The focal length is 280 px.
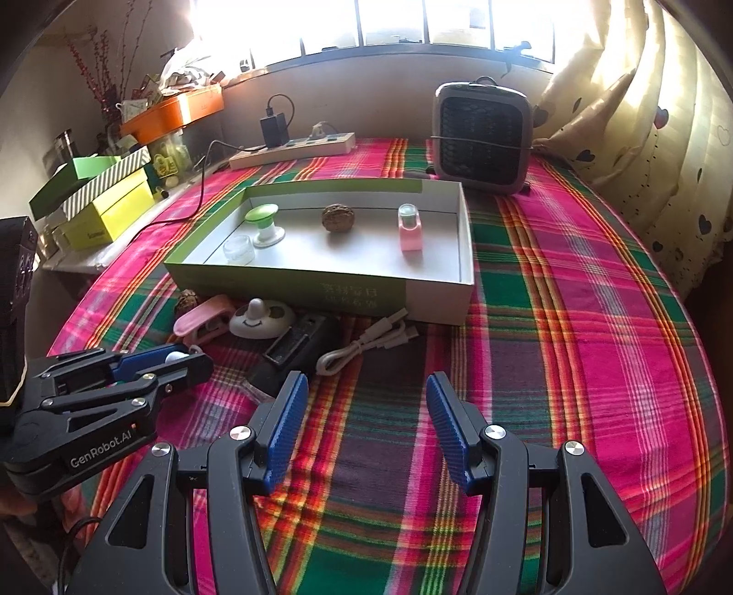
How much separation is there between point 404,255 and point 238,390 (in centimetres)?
15.7

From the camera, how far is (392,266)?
21.5cm

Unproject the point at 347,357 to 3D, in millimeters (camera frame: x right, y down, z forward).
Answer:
(-10, 29, 159)

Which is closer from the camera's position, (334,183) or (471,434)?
(471,434)

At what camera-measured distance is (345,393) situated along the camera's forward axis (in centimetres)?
14.9

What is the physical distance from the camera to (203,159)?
0.547 meters

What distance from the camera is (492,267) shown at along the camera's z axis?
0.207 meters

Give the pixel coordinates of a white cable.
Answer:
[367, 346]

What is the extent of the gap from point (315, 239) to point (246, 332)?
12.3 centimetres

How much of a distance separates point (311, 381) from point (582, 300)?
0.685 feet

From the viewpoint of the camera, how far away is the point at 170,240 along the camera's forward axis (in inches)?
12.14

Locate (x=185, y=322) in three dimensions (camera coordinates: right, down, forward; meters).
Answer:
(-0.121, 0.010, 0.164)

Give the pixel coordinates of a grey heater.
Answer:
(484, 137)

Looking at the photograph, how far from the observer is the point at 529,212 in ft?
0.868

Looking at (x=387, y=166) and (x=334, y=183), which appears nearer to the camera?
(x=334, y=183)

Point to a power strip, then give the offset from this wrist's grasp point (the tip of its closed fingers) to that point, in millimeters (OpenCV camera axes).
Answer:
(293,149), offset (-130, -327, 320)

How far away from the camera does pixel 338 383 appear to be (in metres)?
0.154

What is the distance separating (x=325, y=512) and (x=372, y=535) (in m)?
0.025

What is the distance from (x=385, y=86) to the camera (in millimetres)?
461

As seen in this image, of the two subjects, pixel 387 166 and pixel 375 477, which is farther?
pixel 387 166
